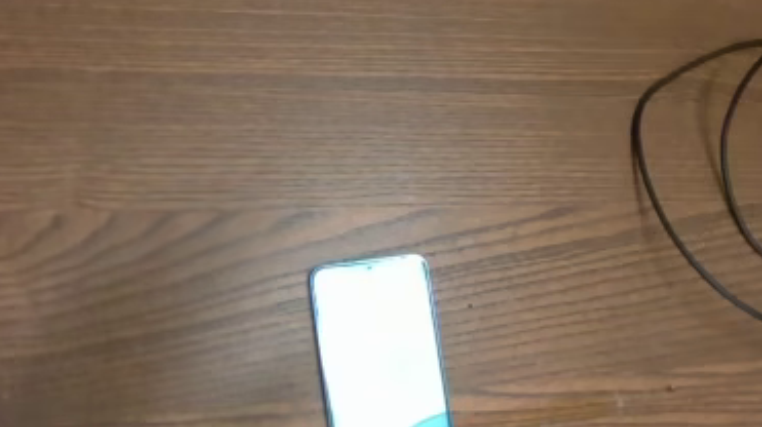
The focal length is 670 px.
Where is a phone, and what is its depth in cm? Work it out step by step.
Location: (374, 311)
Edges: (324, 398), (444, 381)
Size in the image = √((444 - 324)² + (398 - 381)²) = 121 px
True size ≈ 7.5 cm
Depth = focal length × true size / size in the image = 670 × 7.5 / 121 = 41.5 cm
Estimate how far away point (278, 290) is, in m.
0.413
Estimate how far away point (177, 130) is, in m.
0.414
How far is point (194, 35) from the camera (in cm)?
42.6
